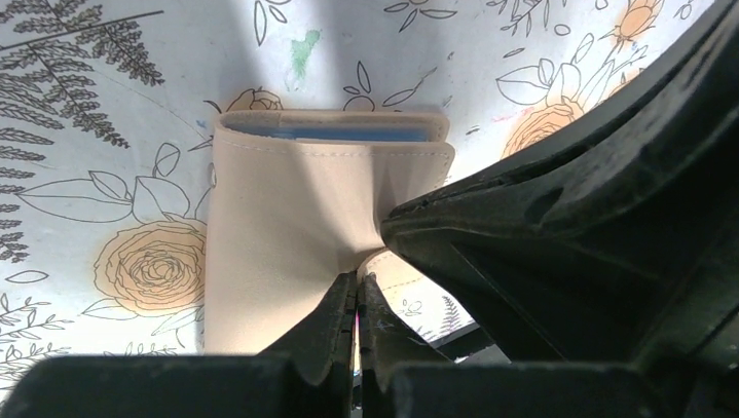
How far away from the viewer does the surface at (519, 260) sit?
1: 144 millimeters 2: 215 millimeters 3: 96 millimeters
3

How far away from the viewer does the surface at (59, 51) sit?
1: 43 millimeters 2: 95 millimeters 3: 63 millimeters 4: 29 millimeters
2

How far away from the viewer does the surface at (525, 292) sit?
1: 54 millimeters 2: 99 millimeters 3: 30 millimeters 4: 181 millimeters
2

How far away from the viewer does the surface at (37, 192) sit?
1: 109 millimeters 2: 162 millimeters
1

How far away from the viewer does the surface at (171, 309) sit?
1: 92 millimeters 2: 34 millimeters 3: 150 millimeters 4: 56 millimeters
3

